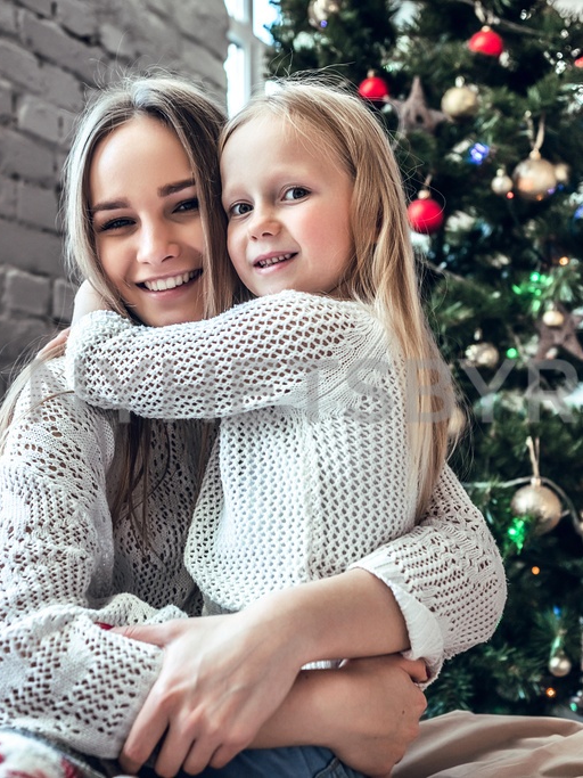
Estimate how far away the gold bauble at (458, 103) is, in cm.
168.2
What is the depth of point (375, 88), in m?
1.733
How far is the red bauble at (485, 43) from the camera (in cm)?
168.7
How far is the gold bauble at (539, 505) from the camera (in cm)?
154.7
